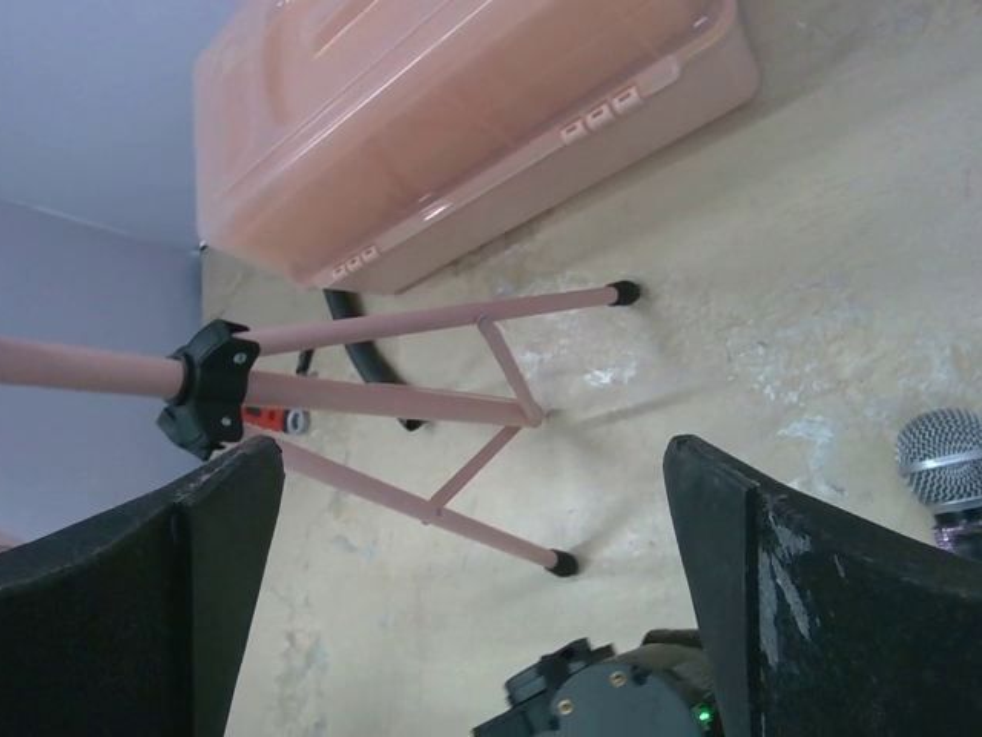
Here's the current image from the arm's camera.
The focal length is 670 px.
To center on the pink music stand at pixel (385, 392), the arm must translate left.
